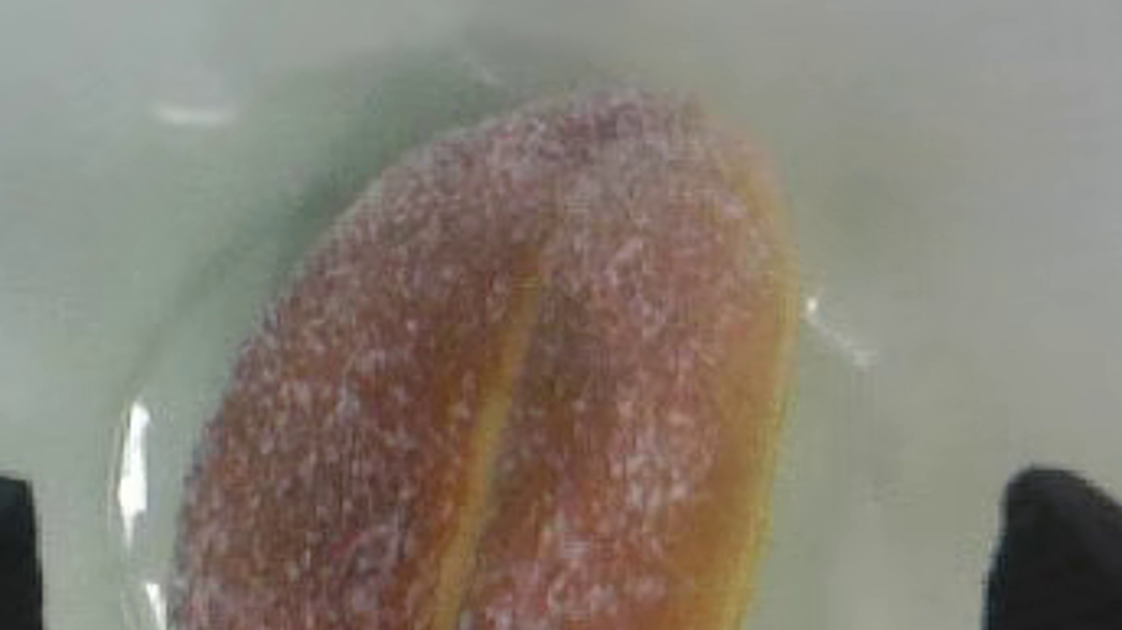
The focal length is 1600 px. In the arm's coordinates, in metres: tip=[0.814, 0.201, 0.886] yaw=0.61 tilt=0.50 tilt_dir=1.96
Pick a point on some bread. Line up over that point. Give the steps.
Bread: at (487, 510)
Where the gripper would land: (465, 533)
Offset right in the image ≈ 0.002 m
Offset up in the image ≈ 0.002 m
Image right, in the arm's axes = (cos(yaw), sin(yaw)) = (cos(0.61), sin(0.61)) = (0.820, 0.573)
Image up, in the arm's axes = (-sin(yaw), cos(yaw)) = (-0.573, 0.820)
Move = offset right * image right + offset up * image up = 0.002 * (0.820, 0.573) + 0.002 * (-0.573, 0.820) = (0.000, 0.003) m
Target = tip + move = (0.814, 0.201) + (0.000, 0.003) = (0.814, 0.204) m
Length of the move = sqrt(0.000^2 + 0.003^2) = 0.003 m
Lined up before the move (within 0.02 m)? 0.003 < 0.02, so yes
